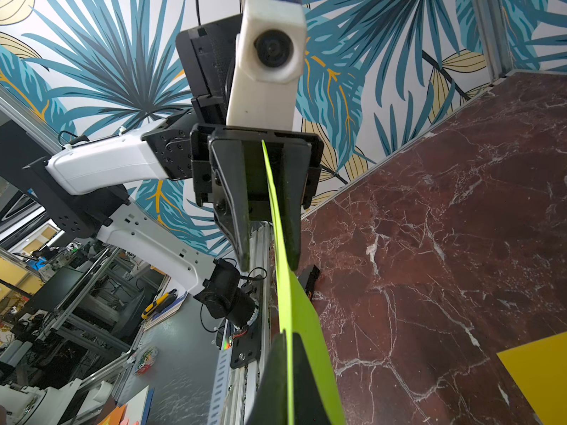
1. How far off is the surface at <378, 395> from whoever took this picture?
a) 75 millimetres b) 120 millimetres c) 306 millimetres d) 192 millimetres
c
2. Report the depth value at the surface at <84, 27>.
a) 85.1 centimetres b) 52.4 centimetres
b
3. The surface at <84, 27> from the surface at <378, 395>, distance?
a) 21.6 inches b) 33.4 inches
b
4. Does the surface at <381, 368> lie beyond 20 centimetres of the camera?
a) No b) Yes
b
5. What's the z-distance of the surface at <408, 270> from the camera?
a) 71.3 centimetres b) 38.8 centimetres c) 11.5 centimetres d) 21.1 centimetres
b
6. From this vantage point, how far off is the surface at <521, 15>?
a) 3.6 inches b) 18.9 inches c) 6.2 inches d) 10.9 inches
b
